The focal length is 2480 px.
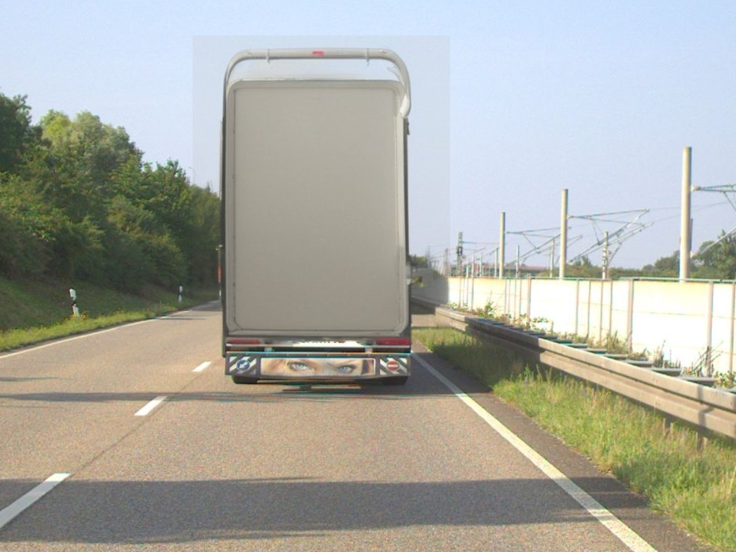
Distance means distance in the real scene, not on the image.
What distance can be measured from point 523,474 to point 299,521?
405 centimetres

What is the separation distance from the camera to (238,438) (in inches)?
915

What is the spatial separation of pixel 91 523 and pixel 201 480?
11.0ft

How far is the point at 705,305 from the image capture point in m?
76.6

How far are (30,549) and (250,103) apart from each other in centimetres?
1690

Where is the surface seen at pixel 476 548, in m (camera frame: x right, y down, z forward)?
(0.61, 1.52, 13.97)

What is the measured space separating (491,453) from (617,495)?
410 cm

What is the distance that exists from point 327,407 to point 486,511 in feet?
39.9

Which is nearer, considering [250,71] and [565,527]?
[565,527]

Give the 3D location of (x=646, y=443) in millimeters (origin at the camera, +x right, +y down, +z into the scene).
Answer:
(2338, 1393, 20797)

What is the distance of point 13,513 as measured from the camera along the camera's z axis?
15499mm

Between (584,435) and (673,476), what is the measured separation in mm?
5416

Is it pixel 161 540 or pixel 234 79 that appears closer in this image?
pixel 161 540

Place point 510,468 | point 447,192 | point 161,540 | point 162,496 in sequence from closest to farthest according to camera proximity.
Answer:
point 161,540, point 162,496, point 510,468, point 447,192

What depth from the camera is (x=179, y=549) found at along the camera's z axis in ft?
45.0

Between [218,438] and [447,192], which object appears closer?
[218,438]

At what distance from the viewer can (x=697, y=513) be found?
15.1 metres

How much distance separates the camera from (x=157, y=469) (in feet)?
62.6

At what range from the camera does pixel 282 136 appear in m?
30.2

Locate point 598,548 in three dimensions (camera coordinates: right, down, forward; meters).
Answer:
(1.30, 1.53, 14.00)

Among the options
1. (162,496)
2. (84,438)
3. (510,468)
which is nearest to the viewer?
(162,496)

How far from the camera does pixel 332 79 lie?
30.3 m

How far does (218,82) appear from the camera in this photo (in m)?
30.2
